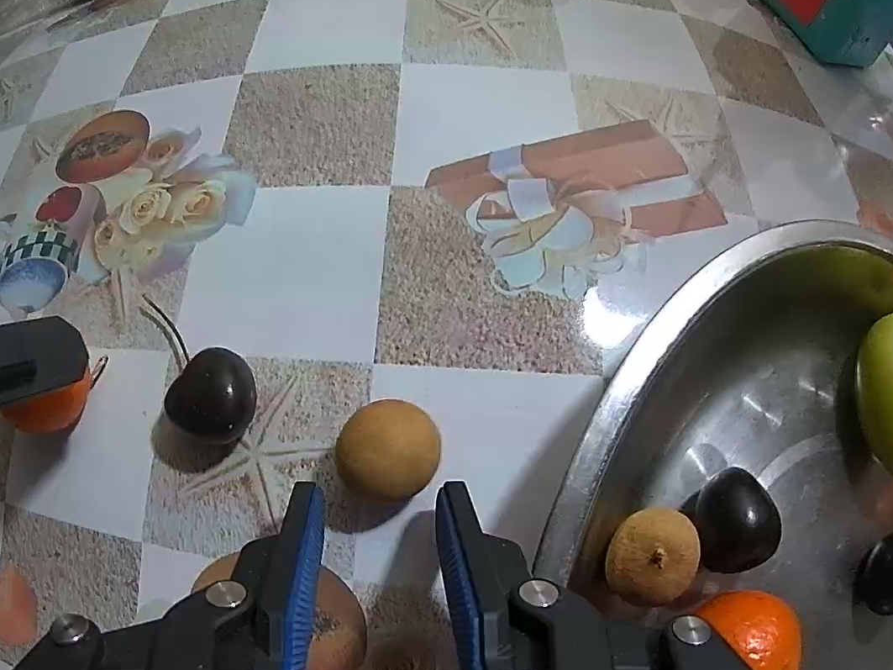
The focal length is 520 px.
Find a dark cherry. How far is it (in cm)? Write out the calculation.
Pixel: (210, 399)
Edges: (189, 434), (242, 359)
Size in the image = √((242 - 189)² + (434 - 359)²) = 92 px
Real size ≈ 2.5 cm
Depth = focal length · real size / size in the image = 520 · 2.5 / 92 = 14.1 cm
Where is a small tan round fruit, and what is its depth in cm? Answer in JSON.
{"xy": [653, 548], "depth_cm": 10.4}
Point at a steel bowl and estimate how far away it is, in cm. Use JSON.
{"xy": [738, 373], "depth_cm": 12.9}
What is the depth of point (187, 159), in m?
0.183
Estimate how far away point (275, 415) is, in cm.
14.9
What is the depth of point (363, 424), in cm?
12.7
